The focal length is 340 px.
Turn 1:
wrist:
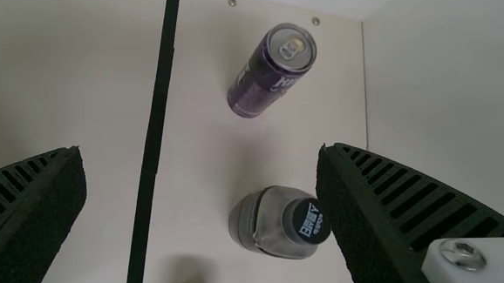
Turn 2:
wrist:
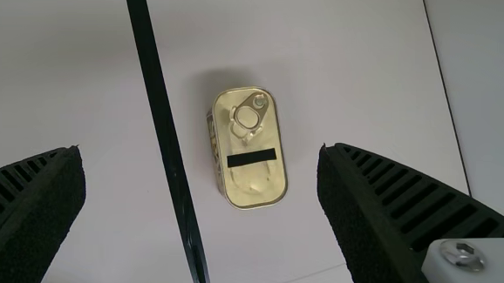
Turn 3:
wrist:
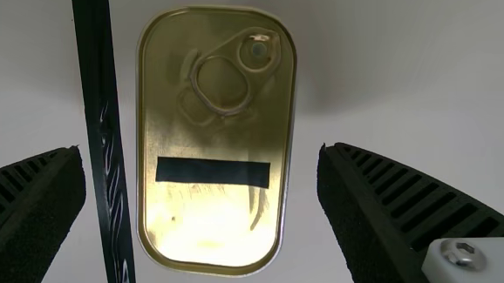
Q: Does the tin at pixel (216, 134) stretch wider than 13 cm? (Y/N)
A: N
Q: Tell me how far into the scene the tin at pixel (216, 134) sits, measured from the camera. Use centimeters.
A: 12.8
